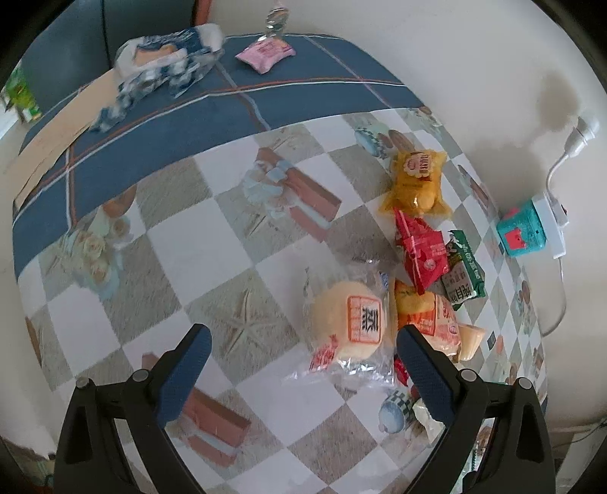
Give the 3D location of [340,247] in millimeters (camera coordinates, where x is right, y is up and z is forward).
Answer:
(33, 12, 198)

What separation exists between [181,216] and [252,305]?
8.9 centimetres

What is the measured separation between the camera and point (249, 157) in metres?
0.194

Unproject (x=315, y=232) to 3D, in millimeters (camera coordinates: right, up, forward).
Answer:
(11, 24, 194)

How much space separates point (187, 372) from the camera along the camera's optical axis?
0.077 meters

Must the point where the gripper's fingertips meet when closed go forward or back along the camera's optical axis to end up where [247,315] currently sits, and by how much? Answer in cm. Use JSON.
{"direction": "forward", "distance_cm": 3.0}

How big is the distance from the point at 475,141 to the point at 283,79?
36.7cm

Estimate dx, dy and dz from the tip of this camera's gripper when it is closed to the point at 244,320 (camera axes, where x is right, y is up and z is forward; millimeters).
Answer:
(-41, -7, 29)

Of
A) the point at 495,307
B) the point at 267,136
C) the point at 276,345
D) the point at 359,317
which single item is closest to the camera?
the point at 359,317

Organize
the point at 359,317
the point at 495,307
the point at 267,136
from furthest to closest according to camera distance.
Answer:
the point at 495,307
the point at 267,136
the point at 359,317

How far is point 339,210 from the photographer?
20.8cm

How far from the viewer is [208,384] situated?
0.454 feet

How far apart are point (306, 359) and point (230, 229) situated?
4.50 inches

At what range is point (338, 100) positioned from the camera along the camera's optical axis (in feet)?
0.857

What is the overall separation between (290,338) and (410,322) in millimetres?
90

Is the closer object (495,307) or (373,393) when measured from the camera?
(373,393)

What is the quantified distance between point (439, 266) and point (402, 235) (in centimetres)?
4.2

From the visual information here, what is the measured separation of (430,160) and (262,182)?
0.172 metres

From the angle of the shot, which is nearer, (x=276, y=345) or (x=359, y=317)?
(x=359, y=317)

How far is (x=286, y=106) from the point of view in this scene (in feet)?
0.748

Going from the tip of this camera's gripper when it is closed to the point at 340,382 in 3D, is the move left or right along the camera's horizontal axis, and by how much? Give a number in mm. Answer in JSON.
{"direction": "right", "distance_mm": 30}

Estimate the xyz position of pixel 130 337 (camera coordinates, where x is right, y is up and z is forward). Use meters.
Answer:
(-0.125, -0.055, 0.129)

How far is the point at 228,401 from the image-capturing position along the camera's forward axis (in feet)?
0.456

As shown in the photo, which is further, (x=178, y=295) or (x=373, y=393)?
(x=373, y=393)

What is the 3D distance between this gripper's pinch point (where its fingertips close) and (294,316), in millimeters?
41

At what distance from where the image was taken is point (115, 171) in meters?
0.151

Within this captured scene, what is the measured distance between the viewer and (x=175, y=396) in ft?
0.214
